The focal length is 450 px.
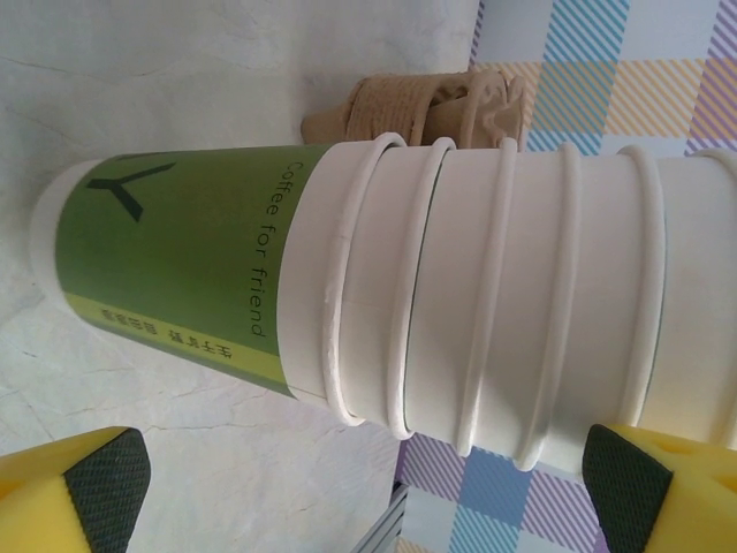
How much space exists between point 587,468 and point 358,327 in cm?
5.7

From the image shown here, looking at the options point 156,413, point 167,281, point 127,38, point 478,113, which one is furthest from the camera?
point 478,113

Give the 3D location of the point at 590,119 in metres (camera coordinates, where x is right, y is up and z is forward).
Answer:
(0.285, 0.198, 0.560)

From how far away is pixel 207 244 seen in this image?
0.122 meters

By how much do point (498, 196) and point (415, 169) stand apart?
22 mm

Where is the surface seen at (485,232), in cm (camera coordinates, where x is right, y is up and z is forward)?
(2.7, 1.0, 10.0)

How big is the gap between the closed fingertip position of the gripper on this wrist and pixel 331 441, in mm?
341

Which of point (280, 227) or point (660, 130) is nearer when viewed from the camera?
point (280, 227)

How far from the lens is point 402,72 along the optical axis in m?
0.396

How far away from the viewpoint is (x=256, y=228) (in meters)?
0.116

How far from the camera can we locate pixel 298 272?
11.1 centimetres

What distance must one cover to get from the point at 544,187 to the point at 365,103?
0.542 ft

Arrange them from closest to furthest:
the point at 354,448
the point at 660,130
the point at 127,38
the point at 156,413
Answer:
the point at 127,38 → the point at 156,413 → the point at 354,448 → the point at 660,130

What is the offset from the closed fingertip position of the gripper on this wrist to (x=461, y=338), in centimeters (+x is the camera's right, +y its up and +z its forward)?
(2.1, 2.2, 0.6)

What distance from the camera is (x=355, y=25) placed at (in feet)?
1.039

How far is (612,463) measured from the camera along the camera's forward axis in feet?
0.275

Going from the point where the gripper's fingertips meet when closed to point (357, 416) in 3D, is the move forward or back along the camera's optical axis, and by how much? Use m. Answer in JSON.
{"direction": "forward", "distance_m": 0.032}

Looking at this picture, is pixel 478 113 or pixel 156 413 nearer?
pixel 156 413

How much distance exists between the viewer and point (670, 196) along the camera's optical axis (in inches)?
3.71

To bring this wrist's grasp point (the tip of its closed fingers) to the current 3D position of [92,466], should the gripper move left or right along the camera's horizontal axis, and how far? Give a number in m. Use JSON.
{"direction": "left", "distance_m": 0.046}

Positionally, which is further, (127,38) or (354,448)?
(354,448)

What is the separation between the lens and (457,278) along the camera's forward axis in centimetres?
9.9

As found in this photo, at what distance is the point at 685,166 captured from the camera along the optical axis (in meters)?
0.101

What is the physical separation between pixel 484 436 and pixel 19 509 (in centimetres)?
8.8

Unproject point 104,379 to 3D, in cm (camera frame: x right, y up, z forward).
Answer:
(-11.3, -4.4, 19.6)

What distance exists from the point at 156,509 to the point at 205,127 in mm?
200

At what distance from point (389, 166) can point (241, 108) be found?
0.502ft
